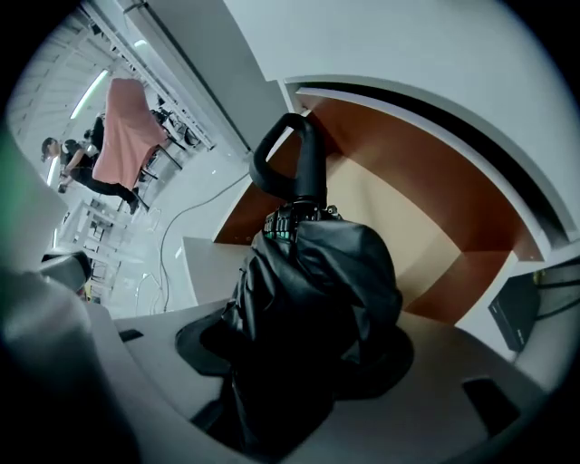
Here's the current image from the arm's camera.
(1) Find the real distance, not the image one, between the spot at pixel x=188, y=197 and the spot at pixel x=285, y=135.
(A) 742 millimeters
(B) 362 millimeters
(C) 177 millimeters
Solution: A
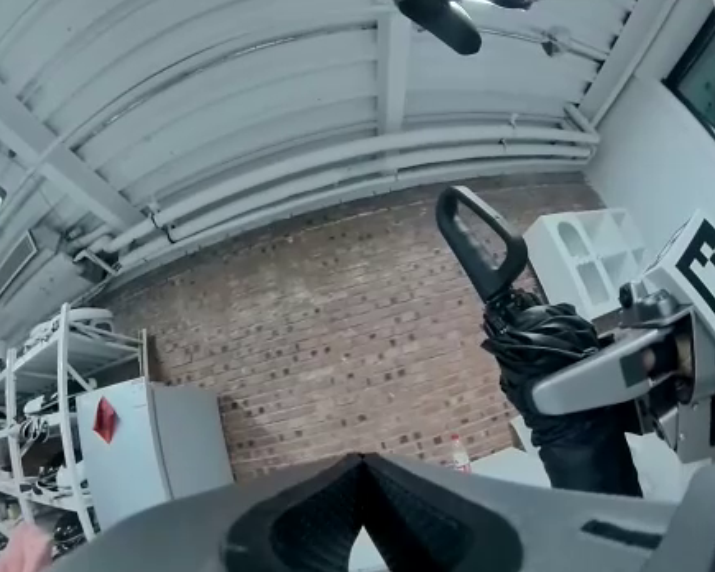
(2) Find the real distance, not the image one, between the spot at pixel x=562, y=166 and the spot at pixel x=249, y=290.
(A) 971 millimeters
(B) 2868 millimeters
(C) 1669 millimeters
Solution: B
